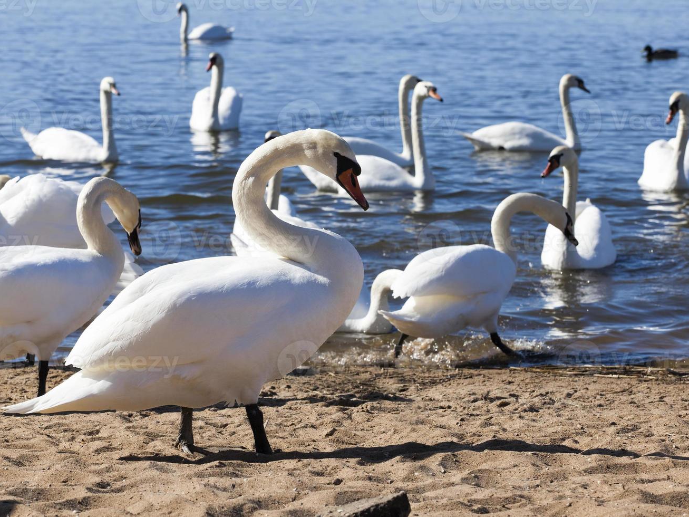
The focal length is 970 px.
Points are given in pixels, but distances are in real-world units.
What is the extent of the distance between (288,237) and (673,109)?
10.1m

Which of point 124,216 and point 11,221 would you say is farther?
point 11,221

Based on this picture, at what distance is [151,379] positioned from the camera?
4044mm

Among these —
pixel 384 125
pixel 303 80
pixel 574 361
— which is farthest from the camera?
pixel 303 80

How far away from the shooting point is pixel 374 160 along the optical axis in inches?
502

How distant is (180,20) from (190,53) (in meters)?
11.6

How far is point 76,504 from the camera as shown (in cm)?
355

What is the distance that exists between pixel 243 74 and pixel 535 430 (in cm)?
1893

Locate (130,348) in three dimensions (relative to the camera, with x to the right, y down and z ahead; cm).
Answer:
(-88, 37, 397)

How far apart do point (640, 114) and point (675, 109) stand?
461 centimetres

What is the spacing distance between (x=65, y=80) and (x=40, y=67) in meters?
1.91

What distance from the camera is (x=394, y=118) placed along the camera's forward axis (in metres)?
17.4

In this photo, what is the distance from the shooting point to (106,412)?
200 inches

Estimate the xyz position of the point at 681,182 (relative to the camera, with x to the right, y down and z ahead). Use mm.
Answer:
(4347, -976, 12571)

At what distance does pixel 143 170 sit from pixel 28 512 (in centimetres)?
1081

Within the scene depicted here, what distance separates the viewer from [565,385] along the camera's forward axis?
602 cm

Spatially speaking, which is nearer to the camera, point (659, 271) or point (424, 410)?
point (424, 410)

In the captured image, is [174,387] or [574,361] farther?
[574,361]

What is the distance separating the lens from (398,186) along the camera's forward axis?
12.6 metres

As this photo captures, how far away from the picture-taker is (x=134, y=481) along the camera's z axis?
3797 millimetres

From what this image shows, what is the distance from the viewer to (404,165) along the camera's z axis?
14.1 metres

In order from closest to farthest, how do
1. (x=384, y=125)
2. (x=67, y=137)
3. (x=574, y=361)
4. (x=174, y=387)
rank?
(x=174, y=387), (x=574, y=361), (x=67, y=137), (x=384, y=125)

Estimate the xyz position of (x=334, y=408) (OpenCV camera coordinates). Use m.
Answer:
(-0.05, 0.81, 5.25)
